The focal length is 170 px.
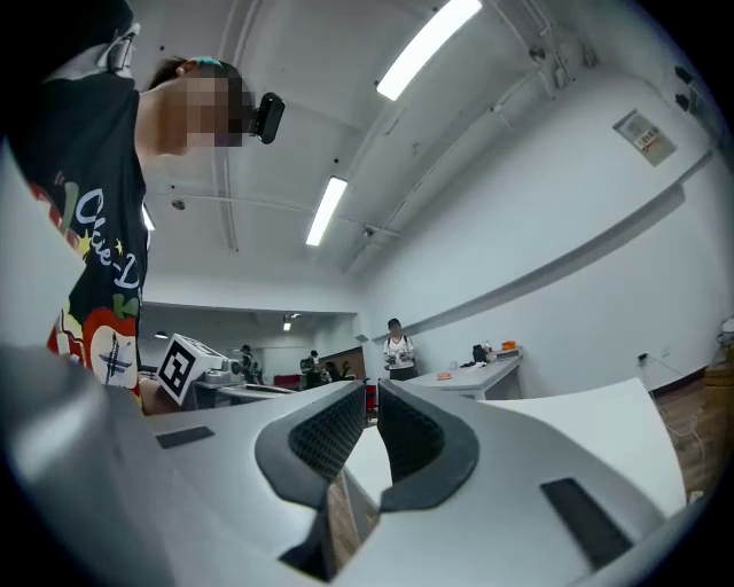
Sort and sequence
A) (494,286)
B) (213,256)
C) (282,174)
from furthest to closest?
(213,256)
(282,174)
(494,286)

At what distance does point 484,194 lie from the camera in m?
1.702

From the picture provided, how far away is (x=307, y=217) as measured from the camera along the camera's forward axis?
2852mm

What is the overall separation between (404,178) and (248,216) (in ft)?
8.719

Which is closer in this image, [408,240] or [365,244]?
[408,240]

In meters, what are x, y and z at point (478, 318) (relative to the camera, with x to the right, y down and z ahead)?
(1.345, 0.316, 1.862)

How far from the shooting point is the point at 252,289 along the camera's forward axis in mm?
3043

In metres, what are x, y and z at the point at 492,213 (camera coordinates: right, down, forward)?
(1.445, -0.899, 1.639)

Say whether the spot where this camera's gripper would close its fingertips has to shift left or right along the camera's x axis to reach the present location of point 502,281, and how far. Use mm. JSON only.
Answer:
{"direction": "right", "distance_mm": 1460}

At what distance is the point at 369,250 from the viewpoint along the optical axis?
3.616m

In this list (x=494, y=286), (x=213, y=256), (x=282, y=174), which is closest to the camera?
(x=494, y=286)

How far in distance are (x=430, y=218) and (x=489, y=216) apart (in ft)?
3.075

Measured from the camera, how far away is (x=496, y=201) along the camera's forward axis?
5.209 feet

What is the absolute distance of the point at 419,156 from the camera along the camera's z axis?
1.966 m

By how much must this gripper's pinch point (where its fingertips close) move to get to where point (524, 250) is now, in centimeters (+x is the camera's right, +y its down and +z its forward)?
(159.1, -47.0, 125.5)

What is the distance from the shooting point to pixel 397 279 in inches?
123.64

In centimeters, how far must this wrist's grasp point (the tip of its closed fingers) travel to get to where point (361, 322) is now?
386.9

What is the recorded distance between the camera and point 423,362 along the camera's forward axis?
8.455 feet

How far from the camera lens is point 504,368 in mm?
1102

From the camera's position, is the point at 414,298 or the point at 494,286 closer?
the point at 494,286

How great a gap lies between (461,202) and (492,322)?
1580mm

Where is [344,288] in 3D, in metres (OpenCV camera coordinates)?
(-0.531, -0.085, 4.102)

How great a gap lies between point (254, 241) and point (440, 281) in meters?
3.565

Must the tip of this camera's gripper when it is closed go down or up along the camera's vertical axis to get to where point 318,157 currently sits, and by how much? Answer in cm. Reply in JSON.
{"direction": "up", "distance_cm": 185.4}

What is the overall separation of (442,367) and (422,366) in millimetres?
389

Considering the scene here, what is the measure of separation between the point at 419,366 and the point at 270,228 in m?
3.626

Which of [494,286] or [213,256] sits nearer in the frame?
[494,286]
